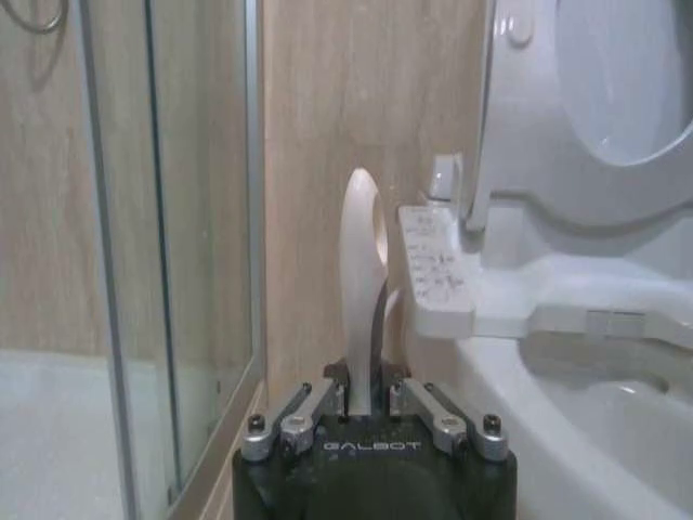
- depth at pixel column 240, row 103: 69.1 cm
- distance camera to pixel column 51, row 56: 82.3 cm
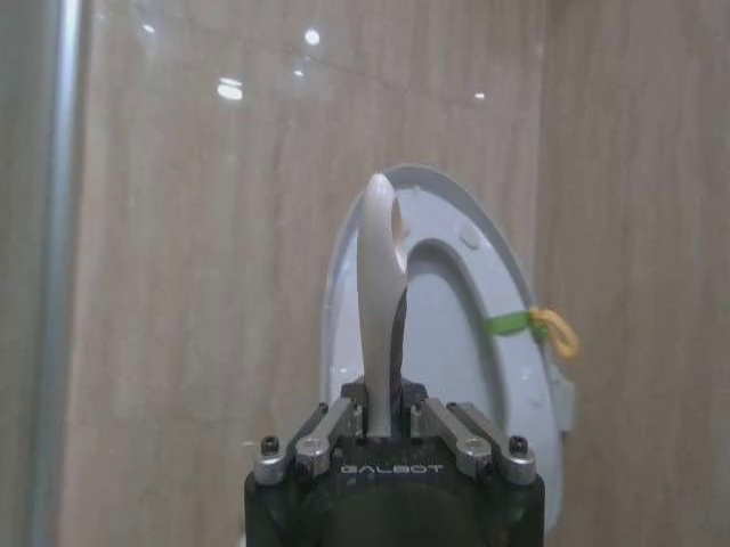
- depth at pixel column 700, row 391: 62.7 cm
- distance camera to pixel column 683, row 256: 65.8 cm
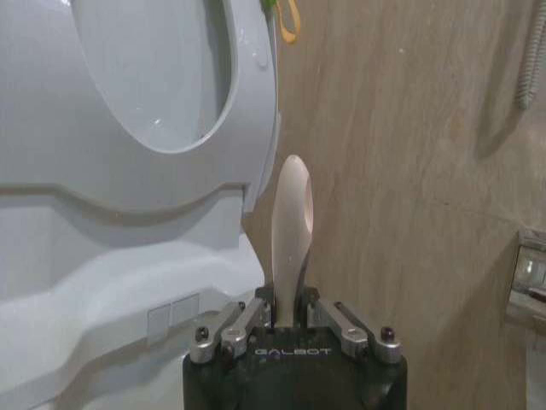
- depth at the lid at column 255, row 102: 42.7 cm
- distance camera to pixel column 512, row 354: 51.7 cm
